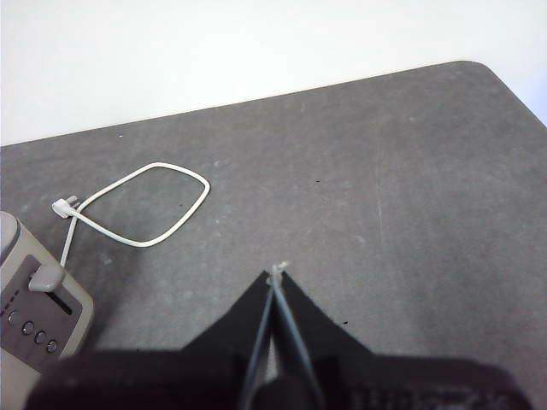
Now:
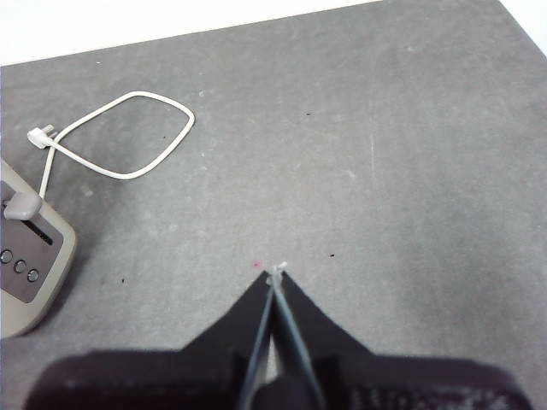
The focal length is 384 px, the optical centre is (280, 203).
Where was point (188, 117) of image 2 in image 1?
[204, 186]
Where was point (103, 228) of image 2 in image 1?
[120, 296]
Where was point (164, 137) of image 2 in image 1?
[181, 206]
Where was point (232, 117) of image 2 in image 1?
[245, 185]
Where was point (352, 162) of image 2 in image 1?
[361, 228]
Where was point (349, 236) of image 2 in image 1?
[361, 302]
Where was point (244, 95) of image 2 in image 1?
[257, 164]
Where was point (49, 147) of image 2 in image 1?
[72, 216]
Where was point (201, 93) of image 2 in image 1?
[216, 163]
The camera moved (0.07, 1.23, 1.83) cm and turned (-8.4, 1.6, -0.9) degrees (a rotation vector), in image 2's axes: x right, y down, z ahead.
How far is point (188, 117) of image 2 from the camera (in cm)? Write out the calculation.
Same point in image 1: (204, 186)
Lens distortion: small
Without the rotation = (204, 186) rotated by (8.4, -1.6, 0.9) degrees = (192, 127)
Parallax in y = 127 - 117 = 10 px
Pixels from centre = 127 - 203 = -76 px
Depth = (focal length * move down - pixels from centre * move ahead) / parallax = (384 * 1.23 - (-76) * 1.83) / 10 = (472.32 - (-139.08)) / 10 = 611.4 / 10 = 61.1 cm
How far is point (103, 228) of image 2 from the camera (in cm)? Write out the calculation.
Same point in image 1: (120, 296)
Lens distortion: small
Without the rotation = (120, 296) rotated by (8.4, -1.6, 0.9) degrees = (110, 236)
Parallax in y = 236 - 228 = 8 px, too small to triangulate
Depth ~ 50.1 cm
